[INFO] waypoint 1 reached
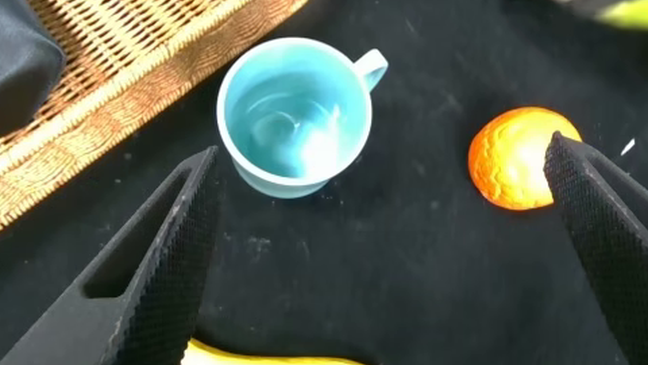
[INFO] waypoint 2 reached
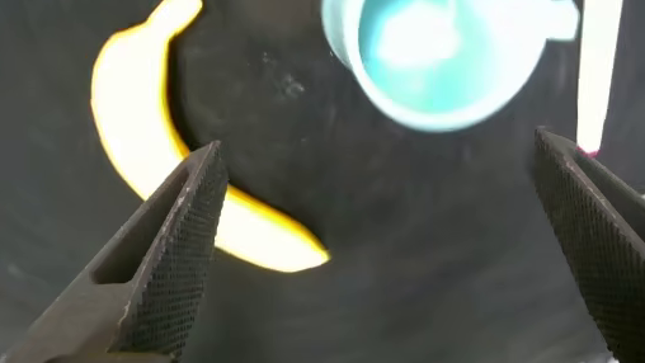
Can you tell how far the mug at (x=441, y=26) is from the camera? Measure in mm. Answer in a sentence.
The mug at (x=441, y=26) sits about 220 mm away.
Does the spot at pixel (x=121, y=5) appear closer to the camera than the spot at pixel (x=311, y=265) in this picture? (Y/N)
Y
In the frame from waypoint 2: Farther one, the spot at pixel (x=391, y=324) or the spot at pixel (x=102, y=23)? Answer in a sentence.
The spot at pixel (x=391, y=324) sits farther back.
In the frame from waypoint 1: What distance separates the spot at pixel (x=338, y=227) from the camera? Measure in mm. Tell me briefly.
About 311 mm.
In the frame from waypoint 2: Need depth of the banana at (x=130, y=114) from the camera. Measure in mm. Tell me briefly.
Roughly 211 mm.
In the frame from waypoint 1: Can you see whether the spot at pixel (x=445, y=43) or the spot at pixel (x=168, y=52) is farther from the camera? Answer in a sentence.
The spot at pixel (x=445, y=43), it's more distant.
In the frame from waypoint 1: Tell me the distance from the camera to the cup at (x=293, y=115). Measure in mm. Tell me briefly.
309 mm, roughly.
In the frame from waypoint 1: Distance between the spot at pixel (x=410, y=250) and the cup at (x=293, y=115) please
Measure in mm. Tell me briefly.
About 129 mm, straight-line.
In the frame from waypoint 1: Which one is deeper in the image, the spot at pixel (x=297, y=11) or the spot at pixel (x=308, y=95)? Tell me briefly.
Looks like the spot at pixel (x=297, y=11).
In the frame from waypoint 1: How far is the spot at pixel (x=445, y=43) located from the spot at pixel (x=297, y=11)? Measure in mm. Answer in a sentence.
The distance is about 122 mm.
